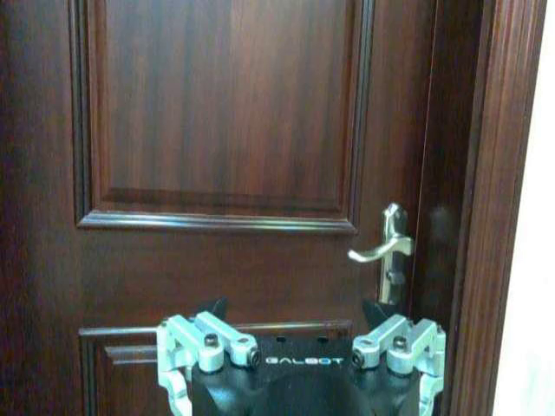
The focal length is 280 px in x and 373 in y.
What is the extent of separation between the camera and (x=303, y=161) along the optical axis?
1.530ft

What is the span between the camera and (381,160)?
1.600 feet

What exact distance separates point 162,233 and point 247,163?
0.15 m

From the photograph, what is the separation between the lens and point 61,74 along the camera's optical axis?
38.7 centimetres

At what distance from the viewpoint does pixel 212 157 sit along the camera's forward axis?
43.9 cm

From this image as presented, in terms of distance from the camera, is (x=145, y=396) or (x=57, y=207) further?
(x=145, y=396)

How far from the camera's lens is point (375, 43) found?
464mm

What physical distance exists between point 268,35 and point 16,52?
13.23 inches

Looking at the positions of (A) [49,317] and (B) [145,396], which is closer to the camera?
(A) [49,317]

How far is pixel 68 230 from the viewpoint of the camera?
1.351 feet

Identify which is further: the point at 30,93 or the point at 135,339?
the point at 135,339

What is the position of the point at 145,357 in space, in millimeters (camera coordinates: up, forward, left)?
(-178, 455, 221)

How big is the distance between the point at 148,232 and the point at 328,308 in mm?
312

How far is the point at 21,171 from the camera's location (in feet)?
1.28

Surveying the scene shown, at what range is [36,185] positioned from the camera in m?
0.40

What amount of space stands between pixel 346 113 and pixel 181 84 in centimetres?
26.0

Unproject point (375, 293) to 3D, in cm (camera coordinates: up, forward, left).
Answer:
(-11.2, 51.2, -16.7)

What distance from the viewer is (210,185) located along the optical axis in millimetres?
444

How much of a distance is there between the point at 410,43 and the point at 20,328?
27.04 inches

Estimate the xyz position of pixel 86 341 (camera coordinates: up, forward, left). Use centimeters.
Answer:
(-15.2, 43.5, 30.2)

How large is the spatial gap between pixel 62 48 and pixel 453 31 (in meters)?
0.57
